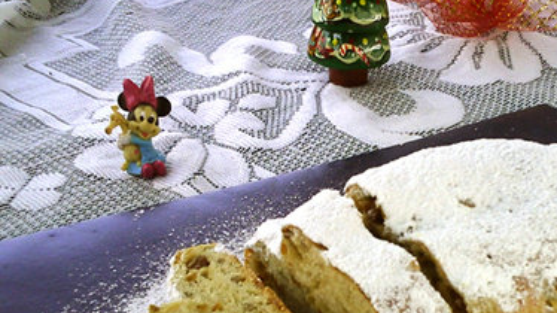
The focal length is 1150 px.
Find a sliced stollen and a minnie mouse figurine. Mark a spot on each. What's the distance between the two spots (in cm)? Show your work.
Sliced stollen: pixel (519, 236), depth ≈ 46.2 cm
Minnie mouse figurine: pixel (140, 128), depth ≈ 60.2 cm
Gap across the image ≈ 18.7 cm
Depth gap = 60.2 - 46.2 = 14.0 cm
Total distance = √(gap across the image² + depth gap²) = √(18.7² + 14.0²) = 23.4 cm
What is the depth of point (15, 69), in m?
0.774
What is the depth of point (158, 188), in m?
0.619
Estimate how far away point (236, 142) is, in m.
0.667
